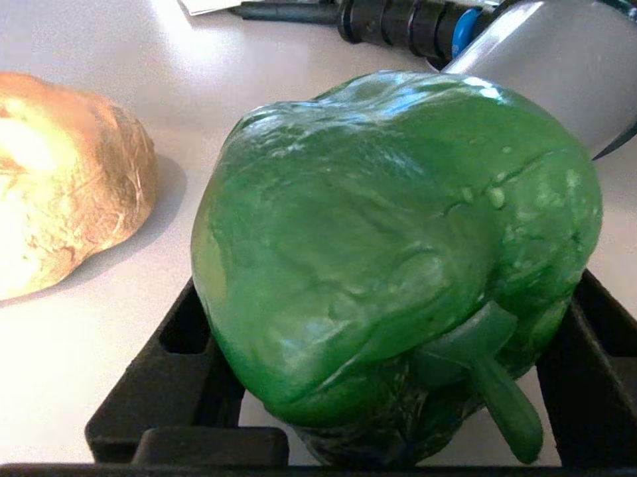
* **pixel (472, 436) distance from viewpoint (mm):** 122
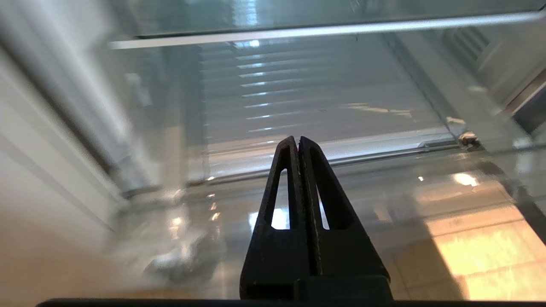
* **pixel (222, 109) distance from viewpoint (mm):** 428
